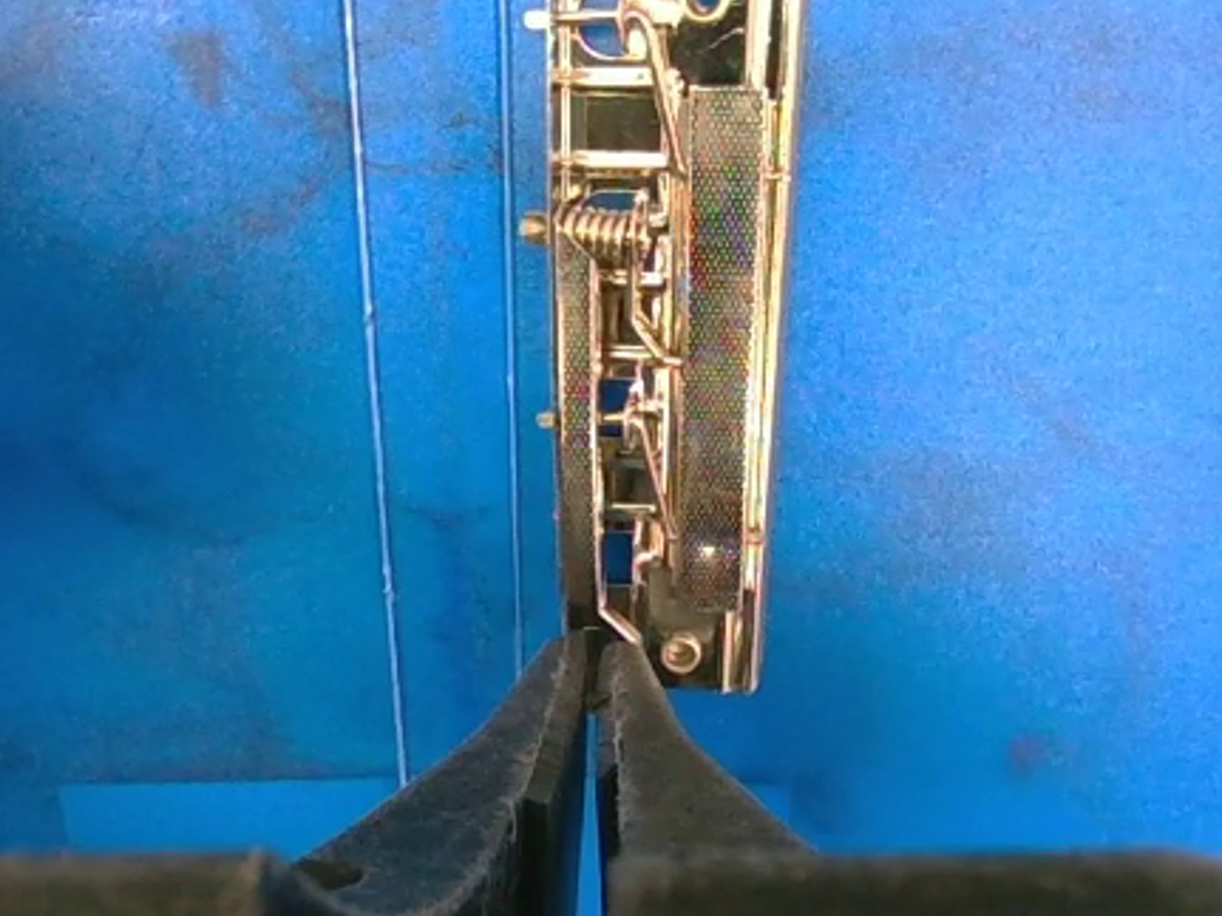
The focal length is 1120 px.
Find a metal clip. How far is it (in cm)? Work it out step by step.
Pixel: (670, 26)
Edge pixels: (553, 300), (782, 315)
Size in pixels = sqrt((782 - 553)^2 + (315 - 300)^2) = 229 px
Actual size ≈ 2.8 cm
Distance = focal length * actual size / size in pixels = 1120 * 2.8 / 229 = 13.7 cm
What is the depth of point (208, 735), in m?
0.170
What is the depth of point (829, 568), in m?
0.161
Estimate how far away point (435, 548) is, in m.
0.159
